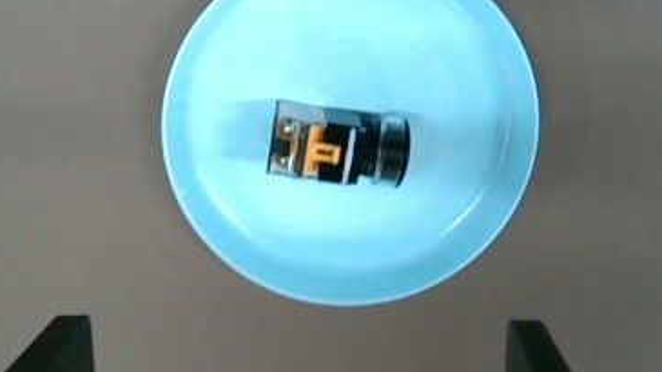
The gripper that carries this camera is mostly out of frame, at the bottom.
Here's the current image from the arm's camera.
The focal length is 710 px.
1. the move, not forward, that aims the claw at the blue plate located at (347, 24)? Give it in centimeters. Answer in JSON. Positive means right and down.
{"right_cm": 1.2, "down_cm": -7.9}
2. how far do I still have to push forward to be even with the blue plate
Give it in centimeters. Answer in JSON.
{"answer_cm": 19.3}
